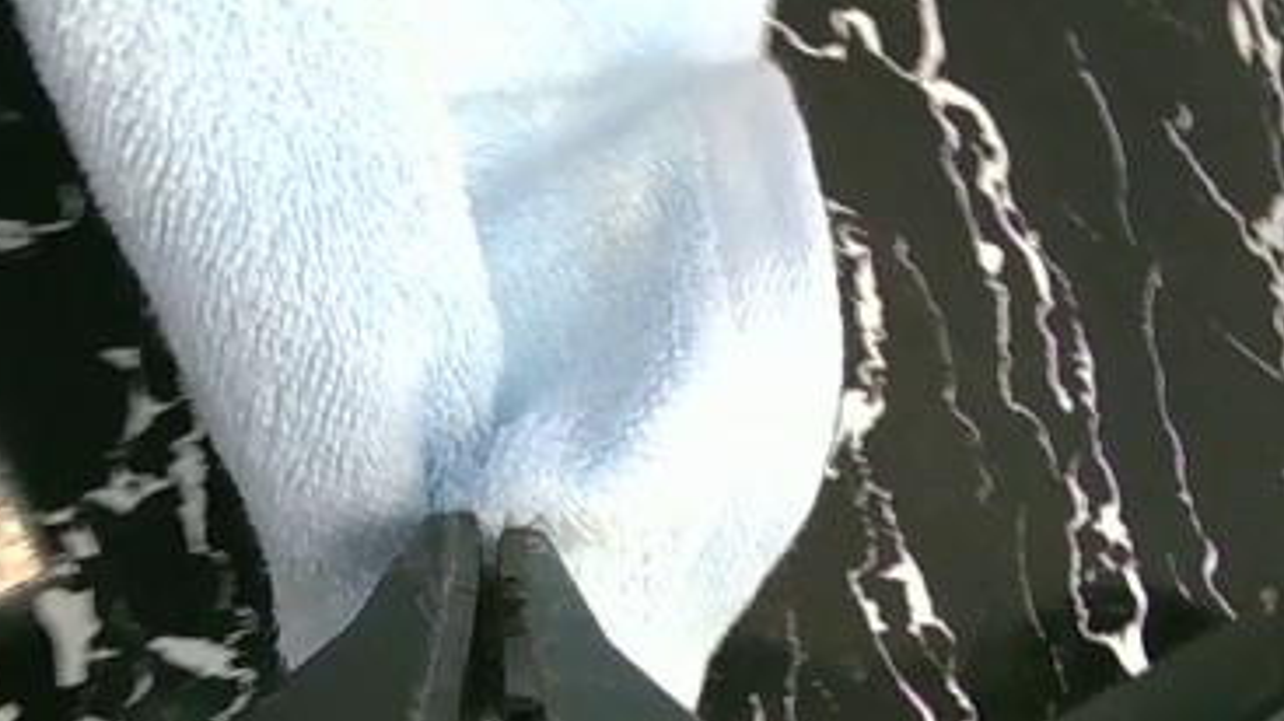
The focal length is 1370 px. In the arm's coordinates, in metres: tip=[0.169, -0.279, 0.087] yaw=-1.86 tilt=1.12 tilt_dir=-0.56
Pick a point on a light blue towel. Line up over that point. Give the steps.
Light blue towel: at (369, 131)
Where the gripper would land: (254, 594)
Error right in the image: about -0.014 m (measured in the arm's xy plane; from this camera angle, the point appears right of the landing spot)
Error up in the image: about 0.050 m
Image right, in the arm's axes = (cos(yaw), sin(yaw)) = (cos(-1.86), sin(-1.86)) = (-0.285, -0.958)
Image up, in the arm's axes = (-sin(yaw), cos(yaw)) = (0.958, -0.285)
Move = error right * image right + error up * image up = -0.014 * (-0.285, -0.958) + 0.050 * (0.958, -0.285) = (0.052, -0.001) m
New position = tip + move = (0.169, -0.279) + (0.052, -0.001) = (0.221, -0.280) m
Length of the move = sqrt(0.052^2 + (-0.001)^2) = 0.052 m
Lined up already (within 0.02 m)? 0.052 >= 0.02, so no
